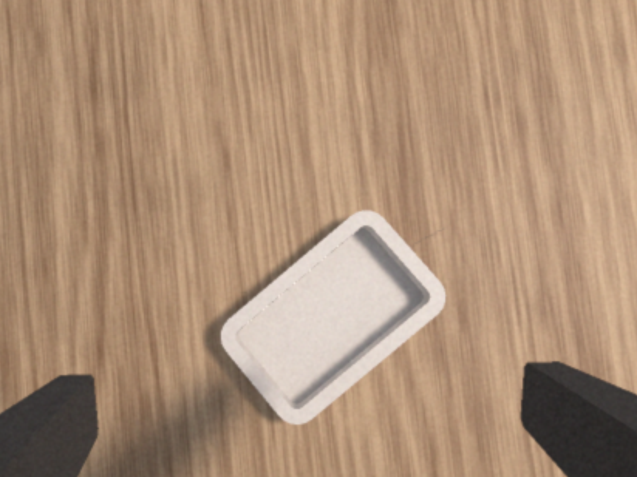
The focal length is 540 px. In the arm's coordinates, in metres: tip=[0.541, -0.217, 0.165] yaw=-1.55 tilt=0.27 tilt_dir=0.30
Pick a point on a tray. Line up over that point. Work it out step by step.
Tray: pixel (333, 317)
Where the gripper would land: (304, 345)
Error right in the image: about 0.013 m
Error up in the image: about 0.013 m
Image right, in the arm's axes = (cos(yaw), sin(yaw)) = (cos(-1.55), sin(-1.55)) = (0.021, -1.000)
Image up, in the arm's axes = (-sin(yaw), cos(yaw)) = (1.000, 0.021)
Move = error right * image right + error up * image up = 0.013 * (0.021, -1.000) + 0.013 * (1.000, 0.021) = (0.013, -0.013) m
Goal = tip + move = (0.541, -0.217) + (0.013, -0.013) = (0.554, -0.230) m
Distance to move = sqrt(0.013^2 + (-0.013)^2) = 0.018 m
Lined up before moving (within 0.02 m)? 0.018 < 0.02, so yes
